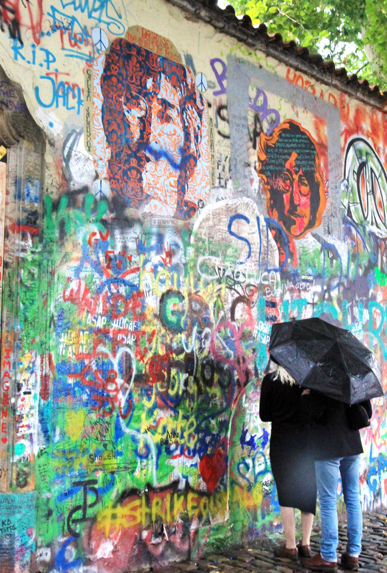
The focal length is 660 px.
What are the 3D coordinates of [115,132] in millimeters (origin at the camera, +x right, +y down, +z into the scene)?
(-643, -1274, 5497)

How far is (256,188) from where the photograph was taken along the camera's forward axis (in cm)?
680

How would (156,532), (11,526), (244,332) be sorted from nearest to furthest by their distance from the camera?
1. (11,526)
2. (156,532)
3. (244,332)

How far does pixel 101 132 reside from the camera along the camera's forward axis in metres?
5.38

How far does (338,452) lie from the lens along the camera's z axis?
5414 millimetres

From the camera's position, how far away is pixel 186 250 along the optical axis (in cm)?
599

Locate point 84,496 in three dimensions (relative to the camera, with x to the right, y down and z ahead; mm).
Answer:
(-821, 1591, 4985)

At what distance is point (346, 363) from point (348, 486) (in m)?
1.21

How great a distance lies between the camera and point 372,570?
559 centimetres

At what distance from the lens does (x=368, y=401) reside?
5.73 meters

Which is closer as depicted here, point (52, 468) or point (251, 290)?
point (52, 468)

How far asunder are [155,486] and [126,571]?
69cm

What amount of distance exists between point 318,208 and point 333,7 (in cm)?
677

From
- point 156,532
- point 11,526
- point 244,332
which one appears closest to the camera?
point 11,526

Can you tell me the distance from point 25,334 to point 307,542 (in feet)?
10.2

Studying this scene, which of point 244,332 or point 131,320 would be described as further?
point 244,332

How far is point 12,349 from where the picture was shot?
466 cm

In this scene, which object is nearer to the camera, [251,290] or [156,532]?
[156,532]

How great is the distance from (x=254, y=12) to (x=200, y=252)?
7.90 m

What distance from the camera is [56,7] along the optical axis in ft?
16.9

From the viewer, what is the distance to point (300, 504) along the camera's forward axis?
574cm

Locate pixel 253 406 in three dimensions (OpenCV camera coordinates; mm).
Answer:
(598, 1192, 6539)

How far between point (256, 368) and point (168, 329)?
1.30 m
